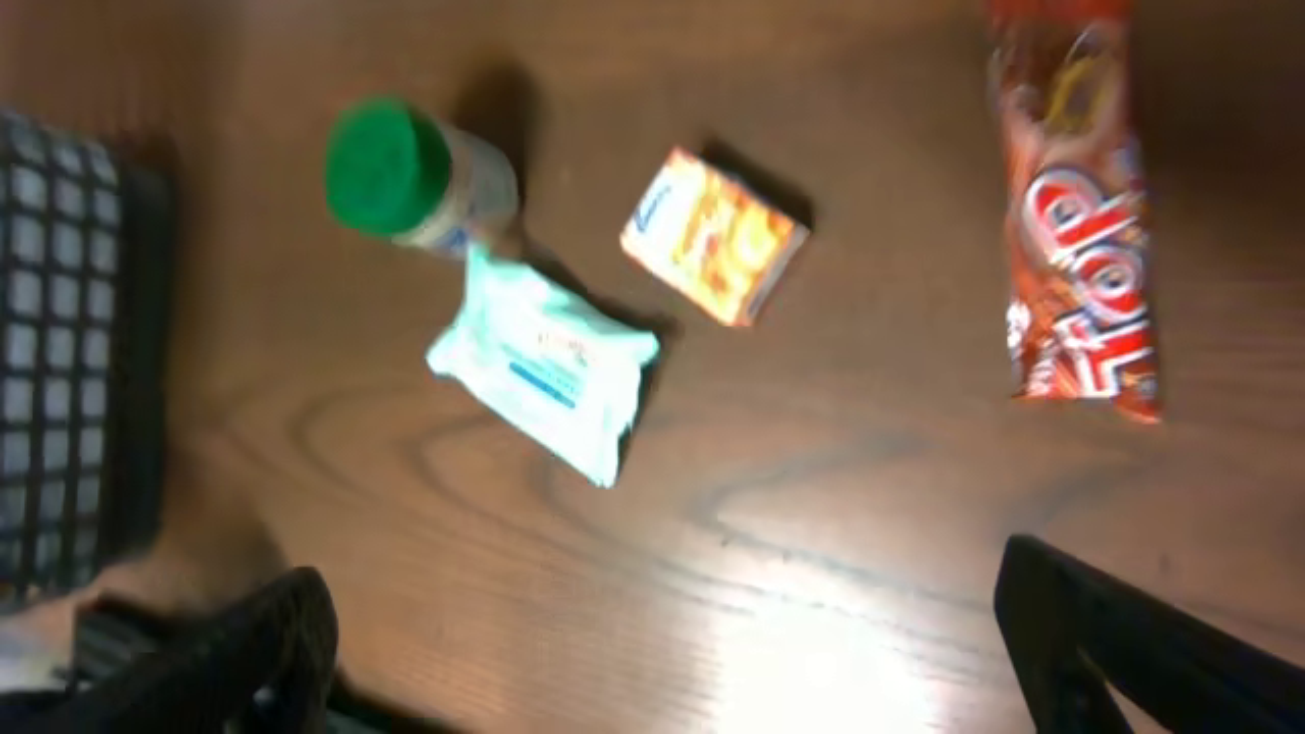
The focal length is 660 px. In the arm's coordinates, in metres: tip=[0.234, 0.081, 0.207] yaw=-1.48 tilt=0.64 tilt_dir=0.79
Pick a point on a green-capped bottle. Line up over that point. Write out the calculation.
Green-capped bottle: at (414, 172)
Going straight down, the gripper lands at: (863, 468)
Offset right in the picture ≈ -0.180 m
Offset up in the picture ≈ 0.131 m
Picture right, in the arm's axes = (cos(yaw), sin(yaw)) = (cos(-1.48), sin(-1.48)) = (0.091, -0.996)
Picture up, in the arm's axes = (-sin(yaw), cos(yaw)) = (0.996, 0.091)
Move = offset right × picture right + offset up × picture up = -0.180 × (0.091, -0.996) + 0.131 × (0.996, 0.091) = (0.114, 0.191) m
New position = tip + move = (0.234, 0.081) + (0.114, 0.191) = (0.348, 0.272) m
Length of the move = √(0.114² + 0.191²) = 0.222 m
Lined up before the move (within 0.02 m)? 0.222 ≥ 0.02, so no
